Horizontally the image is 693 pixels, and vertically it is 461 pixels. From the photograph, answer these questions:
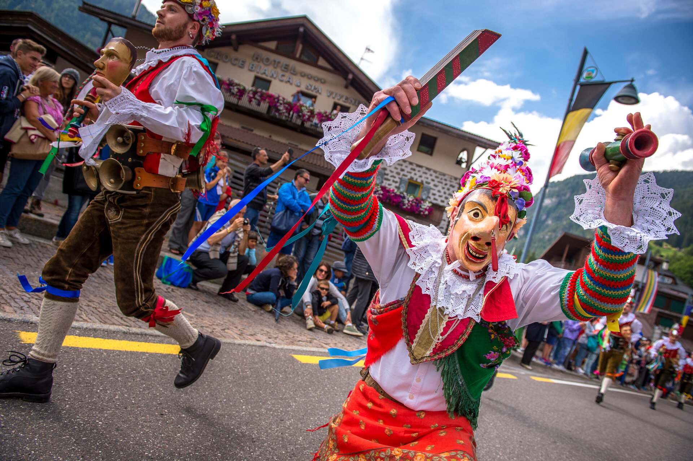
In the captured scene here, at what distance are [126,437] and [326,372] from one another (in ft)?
8.24

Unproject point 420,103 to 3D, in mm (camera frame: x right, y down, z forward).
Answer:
(272, -470, 1578)

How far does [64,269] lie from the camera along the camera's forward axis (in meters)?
2.19

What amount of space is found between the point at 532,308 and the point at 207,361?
6.30 feet

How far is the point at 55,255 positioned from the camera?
2.19m

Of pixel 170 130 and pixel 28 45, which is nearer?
pixel 170 130

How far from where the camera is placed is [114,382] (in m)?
2.65

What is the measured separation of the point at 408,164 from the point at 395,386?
755 inches

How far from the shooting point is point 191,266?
19.0ft

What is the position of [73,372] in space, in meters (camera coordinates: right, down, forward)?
(-1.66, 0.86, 2.61)

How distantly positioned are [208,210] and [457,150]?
15.4 m

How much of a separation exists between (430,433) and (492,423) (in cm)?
332

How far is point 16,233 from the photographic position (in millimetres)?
4879

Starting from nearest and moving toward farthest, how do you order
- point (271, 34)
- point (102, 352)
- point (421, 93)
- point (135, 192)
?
point (421, 93), point (135, 192), point (102, 352), point (271, 34)

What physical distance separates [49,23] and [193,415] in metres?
16.1

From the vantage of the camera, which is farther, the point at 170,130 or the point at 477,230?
the point at 170,130

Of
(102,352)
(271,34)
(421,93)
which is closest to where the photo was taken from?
(421,93)

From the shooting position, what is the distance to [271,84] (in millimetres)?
18812

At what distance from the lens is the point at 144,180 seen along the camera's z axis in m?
2.27

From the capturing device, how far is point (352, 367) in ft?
16.8

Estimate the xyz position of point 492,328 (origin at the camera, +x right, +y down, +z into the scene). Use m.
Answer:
(0.60, 0.40, 1.76)

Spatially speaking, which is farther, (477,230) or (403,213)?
(403,213)

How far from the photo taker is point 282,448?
102 inches
